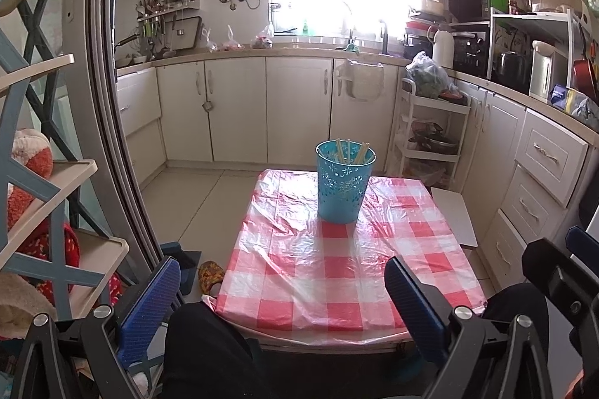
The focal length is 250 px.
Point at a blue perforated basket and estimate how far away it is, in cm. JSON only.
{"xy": [340, 184], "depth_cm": 50.6}
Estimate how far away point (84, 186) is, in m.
0.435
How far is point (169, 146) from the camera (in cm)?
164.0
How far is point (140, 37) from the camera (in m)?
1.564
